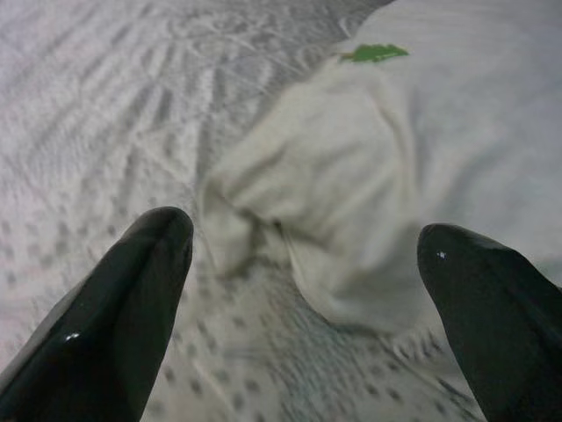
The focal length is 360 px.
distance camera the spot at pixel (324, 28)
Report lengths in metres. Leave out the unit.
0.714
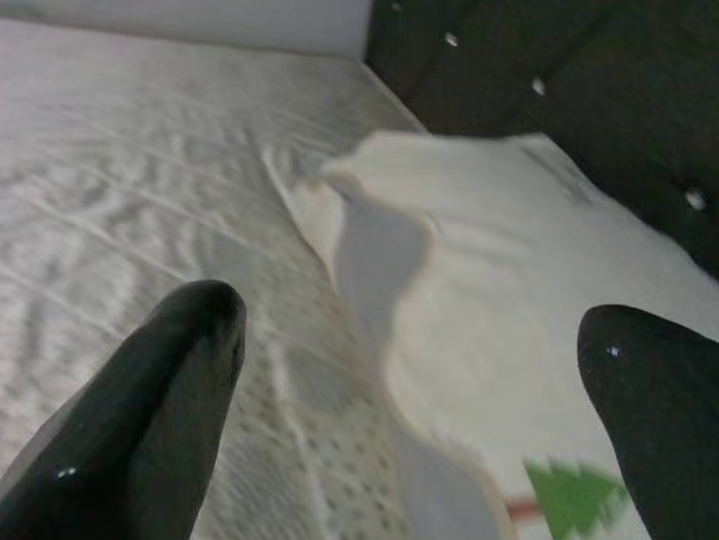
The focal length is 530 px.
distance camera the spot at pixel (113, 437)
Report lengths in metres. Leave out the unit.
0.059
